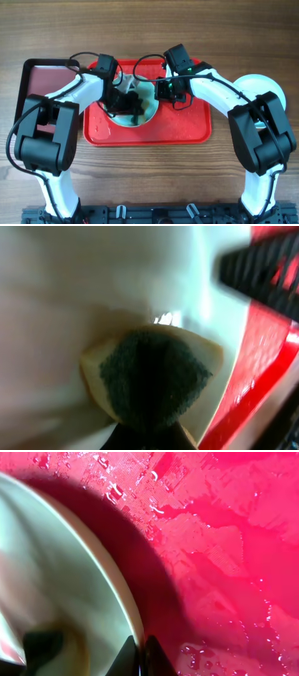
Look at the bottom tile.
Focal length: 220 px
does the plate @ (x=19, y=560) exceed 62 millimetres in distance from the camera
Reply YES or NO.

YES

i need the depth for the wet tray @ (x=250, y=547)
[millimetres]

77 millimetres

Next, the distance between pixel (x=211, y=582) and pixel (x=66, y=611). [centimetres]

8.3 centimetres

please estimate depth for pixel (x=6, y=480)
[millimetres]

105 millimetres

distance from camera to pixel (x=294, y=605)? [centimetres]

7.6 centimetres

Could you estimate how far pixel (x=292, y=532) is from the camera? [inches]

2.8 inches

